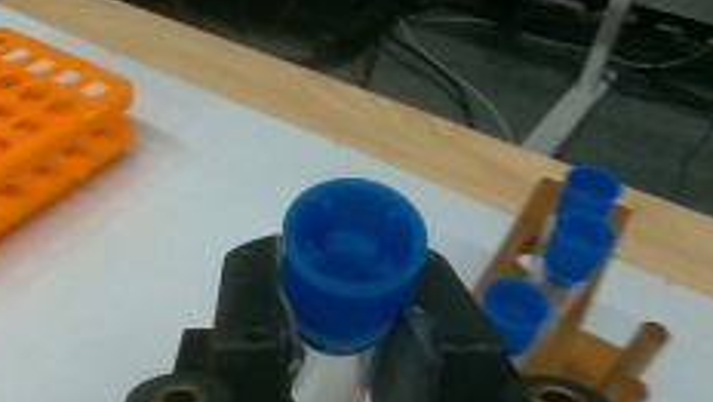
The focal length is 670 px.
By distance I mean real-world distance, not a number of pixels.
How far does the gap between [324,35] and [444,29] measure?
0.45 m

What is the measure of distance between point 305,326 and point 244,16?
65.30 inches

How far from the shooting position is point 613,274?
366 millimetres

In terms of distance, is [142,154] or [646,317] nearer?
[646,317]

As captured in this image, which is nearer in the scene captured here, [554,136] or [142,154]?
[142,154]

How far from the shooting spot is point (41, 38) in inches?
19.79

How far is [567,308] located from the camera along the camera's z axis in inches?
8.31

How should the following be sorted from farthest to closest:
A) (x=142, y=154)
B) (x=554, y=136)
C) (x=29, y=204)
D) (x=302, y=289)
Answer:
(x=554, y=136) > (x=142, y=154) > (x=29, y=204) > (x=302, y=289)

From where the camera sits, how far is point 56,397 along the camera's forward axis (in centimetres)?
26.7

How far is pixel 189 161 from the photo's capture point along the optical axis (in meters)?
0.40

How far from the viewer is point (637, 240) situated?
42.1 cm

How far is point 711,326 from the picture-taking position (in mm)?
345

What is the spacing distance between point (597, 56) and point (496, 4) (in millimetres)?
278

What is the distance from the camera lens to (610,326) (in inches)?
13.31

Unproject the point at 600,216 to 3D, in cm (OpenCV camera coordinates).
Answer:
(6.8, 0.5, 20.1)

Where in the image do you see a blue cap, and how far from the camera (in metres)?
[354,265], 0.076 metres

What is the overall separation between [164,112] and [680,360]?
32.9cm

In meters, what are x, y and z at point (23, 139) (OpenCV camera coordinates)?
(-0.171, -0.032, 0.326)
